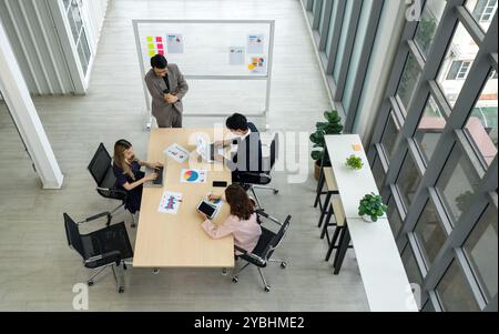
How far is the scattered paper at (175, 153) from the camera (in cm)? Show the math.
Edges: (166, 147), (188, 159)
True size ≈ 29.1 cm
Size in the image = √((188 − 166)² + (159 − 147)²) = 25 px
Focal length ≈ 460 px
Distance = focal length × true size ÷ size in the image = 460 × 29.1 ÷ 25 = 535.4 cm
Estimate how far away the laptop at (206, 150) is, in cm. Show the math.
Edges: (205, 138), (205, 162)
True size ≈ 27.8 cm
Size in the image = 162 − 138 = 24 px
Distance = focal length × true size ÷ size in the image = 460 × 27.8 ÷ 24 = 532.8 cm
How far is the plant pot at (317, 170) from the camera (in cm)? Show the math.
Edges: (317, 161), (316, 180)
True size ≈ 25.7 cm
Size in the image = √((317 − 316)² + (180 − 161)²) = 19 px
Distance = focal length × true size ÷ size in the image = 460 × 25.7 ÷ 19 = 622.2 cm
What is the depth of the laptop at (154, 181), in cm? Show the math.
Edges: (157, 168), (157, 186)
True size ≈ 20.3 cm
Size in the image = 186 − 168 = 18 px
Distance = focal length × true size ÷ size in the image = 460 × 20.3 ÷ 18 = 518.8 cm
